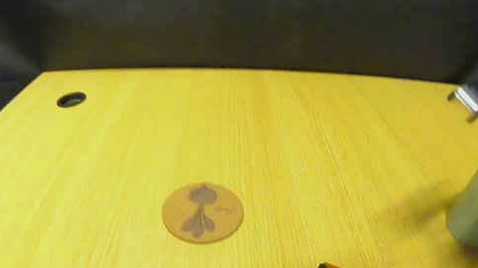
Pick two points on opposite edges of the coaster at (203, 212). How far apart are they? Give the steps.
Actual size: about 8.3 cm
Edge pixels: (162, 213), (243, 213)
Size in pixels = 243 - 162 = 81 px
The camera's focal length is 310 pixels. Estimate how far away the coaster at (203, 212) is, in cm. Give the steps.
Distance from the camera = focal length * actual size / size in pixels = 310 * 8.3 / 81 = 31.8 cm
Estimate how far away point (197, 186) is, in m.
0.344
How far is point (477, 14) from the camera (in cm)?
55.6
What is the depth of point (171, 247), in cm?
27.7
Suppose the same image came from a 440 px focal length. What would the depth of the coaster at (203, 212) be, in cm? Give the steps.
Distance from the camera = focal length * actual size / size in pixels = 440 * 8.3 / 81 = 45.1 cm
